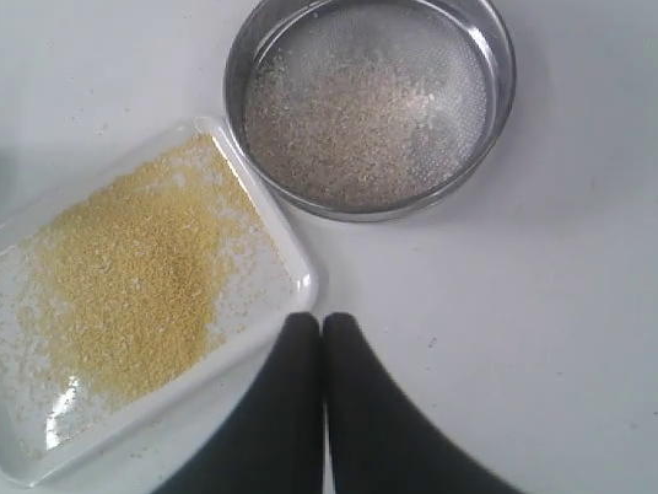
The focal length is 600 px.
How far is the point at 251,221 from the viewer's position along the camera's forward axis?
0.481 m

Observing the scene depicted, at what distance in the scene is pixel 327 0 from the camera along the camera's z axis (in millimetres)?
500

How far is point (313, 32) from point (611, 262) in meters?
0.295

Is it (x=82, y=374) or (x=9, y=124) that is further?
(x=9, y=124)

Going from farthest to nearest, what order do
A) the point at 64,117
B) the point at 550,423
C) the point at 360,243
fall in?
the point at 64,117, the point at 360,243, the point at 550,423

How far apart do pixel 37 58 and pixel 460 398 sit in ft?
1.572

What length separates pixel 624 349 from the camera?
1.393 ft

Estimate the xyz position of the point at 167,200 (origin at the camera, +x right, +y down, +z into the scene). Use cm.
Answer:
(-13.3, -3.8, 49.4)

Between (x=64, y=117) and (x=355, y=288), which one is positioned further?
(x=64, y=117)

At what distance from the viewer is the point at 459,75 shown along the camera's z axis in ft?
1.610

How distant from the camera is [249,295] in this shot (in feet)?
1.514

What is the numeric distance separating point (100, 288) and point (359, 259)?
205mm

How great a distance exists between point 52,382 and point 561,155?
1.390 feet

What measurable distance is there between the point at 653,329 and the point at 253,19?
14.66 inches

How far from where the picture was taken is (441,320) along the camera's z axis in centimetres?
44.3

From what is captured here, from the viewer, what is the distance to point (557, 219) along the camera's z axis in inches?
18.03

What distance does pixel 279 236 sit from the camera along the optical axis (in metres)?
0.475

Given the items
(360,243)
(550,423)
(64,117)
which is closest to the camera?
(550,423)

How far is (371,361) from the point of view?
10.7 cm

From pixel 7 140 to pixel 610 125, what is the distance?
50.7 centimetres

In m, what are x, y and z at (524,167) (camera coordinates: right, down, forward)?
(0.151, -0.061, 0.474)

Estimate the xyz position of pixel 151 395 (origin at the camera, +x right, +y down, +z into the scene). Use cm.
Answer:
(-13.0, 10.8, 44.3)
